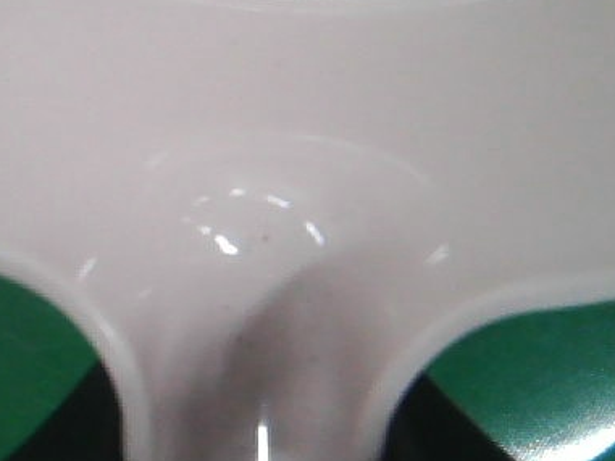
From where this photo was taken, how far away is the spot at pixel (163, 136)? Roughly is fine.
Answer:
about 5 in
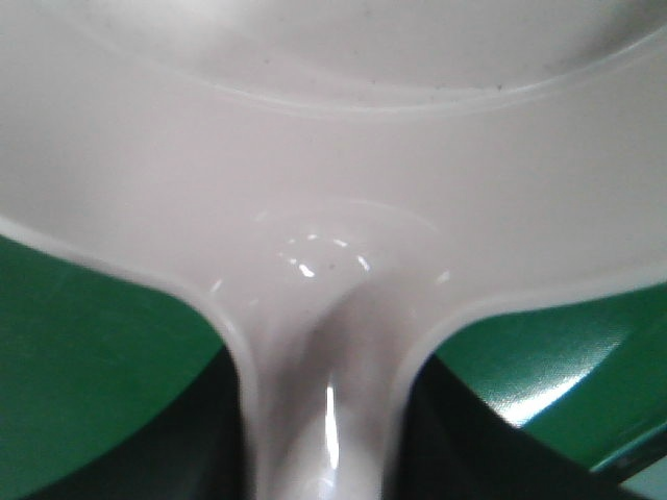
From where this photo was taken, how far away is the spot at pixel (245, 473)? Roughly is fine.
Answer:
about 3 in
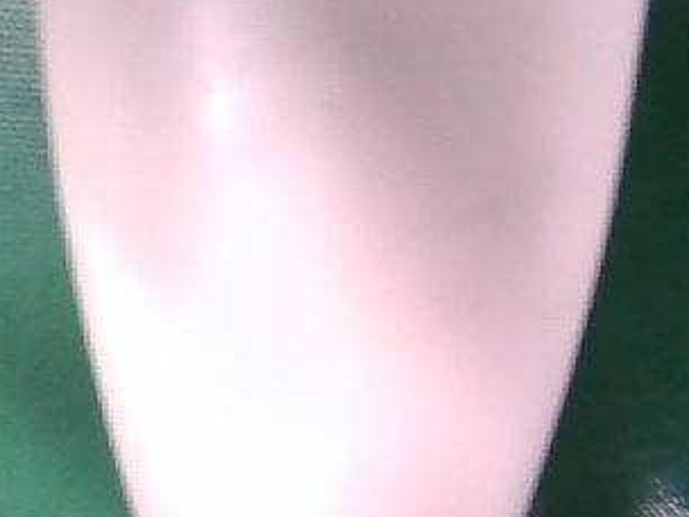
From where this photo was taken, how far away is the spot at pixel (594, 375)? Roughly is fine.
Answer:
about 7 in
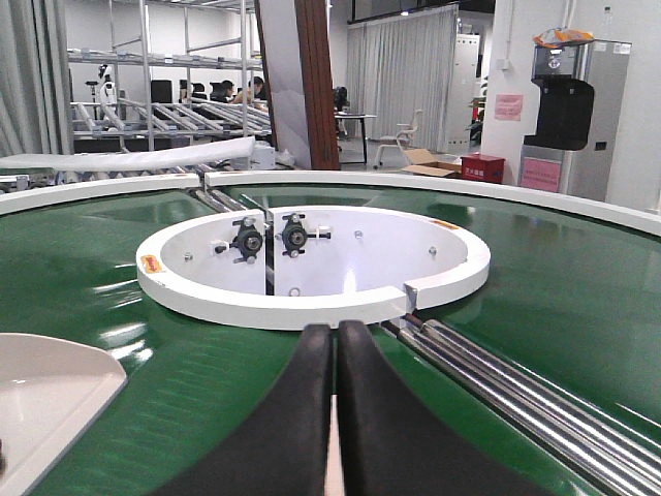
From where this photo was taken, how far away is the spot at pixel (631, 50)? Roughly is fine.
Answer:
about 130 in
